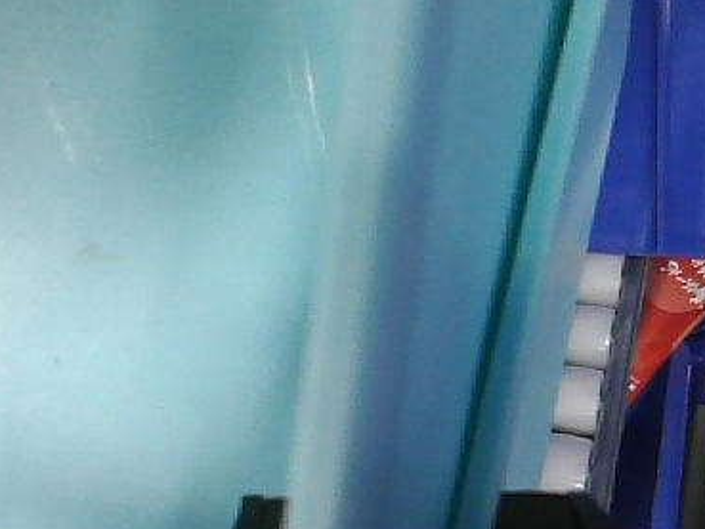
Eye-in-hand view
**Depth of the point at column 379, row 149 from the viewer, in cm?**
It's roughly 7.5 cm from the lens.

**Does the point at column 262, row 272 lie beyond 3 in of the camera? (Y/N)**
Y

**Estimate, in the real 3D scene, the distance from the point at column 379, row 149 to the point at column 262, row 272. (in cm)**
13.5 cm

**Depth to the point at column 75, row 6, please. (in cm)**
22.1 cm or so.

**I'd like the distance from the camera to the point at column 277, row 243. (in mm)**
209 mm from the camera.

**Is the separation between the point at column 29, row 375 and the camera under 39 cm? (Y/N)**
Y

